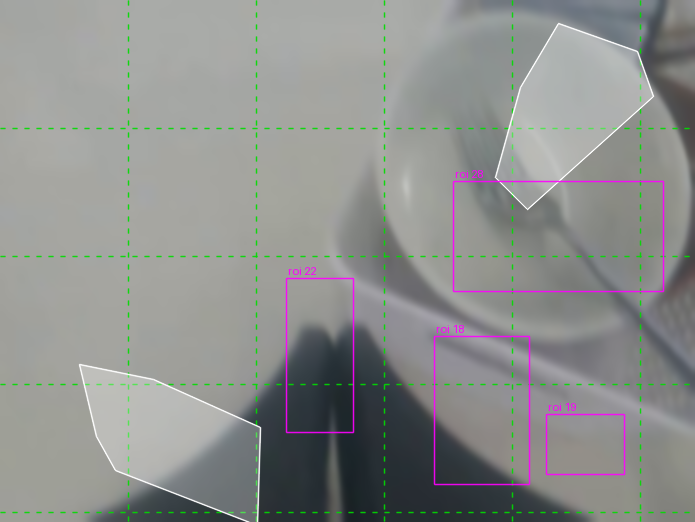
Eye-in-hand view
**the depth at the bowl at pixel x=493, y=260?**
About 26.7 cm.

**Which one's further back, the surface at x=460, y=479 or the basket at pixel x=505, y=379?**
It would be the basket at pixel x=505, y=379.

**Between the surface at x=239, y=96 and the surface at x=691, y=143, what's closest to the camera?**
The surface at x=691, y=143, by the look of it.

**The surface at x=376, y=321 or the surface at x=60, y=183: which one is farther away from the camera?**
That would be the surface at x=60, y=183.

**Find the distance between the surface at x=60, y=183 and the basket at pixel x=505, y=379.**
Straight line: 24.7 cm.

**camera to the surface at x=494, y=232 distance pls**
Estimated at 27.1 cm.

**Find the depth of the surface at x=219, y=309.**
30.8 cm, roughly.

